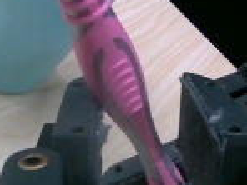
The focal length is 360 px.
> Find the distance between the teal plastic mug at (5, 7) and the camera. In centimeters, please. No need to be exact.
Around 18 centimeters
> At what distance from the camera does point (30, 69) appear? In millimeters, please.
Around 218 millimeters
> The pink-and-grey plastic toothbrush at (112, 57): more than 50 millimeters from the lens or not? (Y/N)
Y
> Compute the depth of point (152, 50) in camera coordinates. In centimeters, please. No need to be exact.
Around 36 centimeters
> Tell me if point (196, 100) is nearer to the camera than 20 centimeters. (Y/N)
Y
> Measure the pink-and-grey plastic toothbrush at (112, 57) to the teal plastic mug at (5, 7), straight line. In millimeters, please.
Around 119 millimeters
